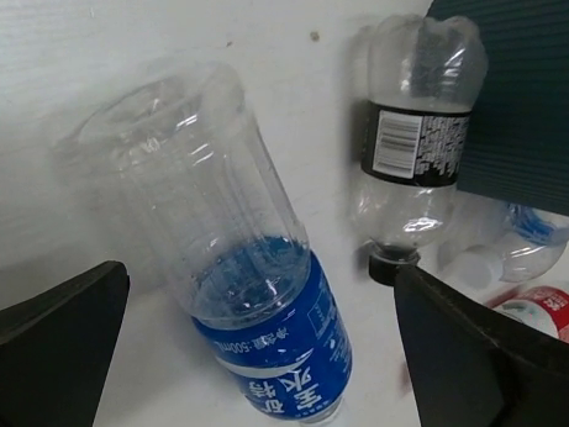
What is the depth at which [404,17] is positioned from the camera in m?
0.255

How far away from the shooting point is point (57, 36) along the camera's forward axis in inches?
6.99

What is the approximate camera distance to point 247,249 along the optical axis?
0.239 metres

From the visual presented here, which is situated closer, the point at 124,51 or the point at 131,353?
the point at 124,51

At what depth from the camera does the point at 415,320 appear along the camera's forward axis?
12.8 cm

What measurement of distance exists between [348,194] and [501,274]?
0.138 meters

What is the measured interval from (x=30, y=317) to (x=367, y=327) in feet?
0.880

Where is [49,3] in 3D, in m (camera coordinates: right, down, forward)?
(-0.085, -0.076, 0.174)

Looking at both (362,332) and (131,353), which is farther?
(362,332)

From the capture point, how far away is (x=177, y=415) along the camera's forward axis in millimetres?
246

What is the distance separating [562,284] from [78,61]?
1.545ft

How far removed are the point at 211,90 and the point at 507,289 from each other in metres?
0.376

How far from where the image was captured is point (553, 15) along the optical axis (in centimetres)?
25.1

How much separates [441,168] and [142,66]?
16.0 centimetres

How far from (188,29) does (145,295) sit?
0.395ft

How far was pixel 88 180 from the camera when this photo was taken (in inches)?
7.67

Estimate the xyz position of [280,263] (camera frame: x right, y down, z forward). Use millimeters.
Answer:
(-2, 23, 221)

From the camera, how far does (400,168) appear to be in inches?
10.33

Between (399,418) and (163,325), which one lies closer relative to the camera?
(163,325)

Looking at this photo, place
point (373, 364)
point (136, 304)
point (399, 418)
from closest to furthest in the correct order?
1. point (136, 304)
2. point (373, 364)
3. point (399, 418)

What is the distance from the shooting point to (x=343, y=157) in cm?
28.8

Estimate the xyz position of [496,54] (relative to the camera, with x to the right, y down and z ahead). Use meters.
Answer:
(0.121, -0.090, 0.278)

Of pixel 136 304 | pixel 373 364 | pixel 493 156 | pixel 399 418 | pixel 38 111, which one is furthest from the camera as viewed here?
pixel 399 418
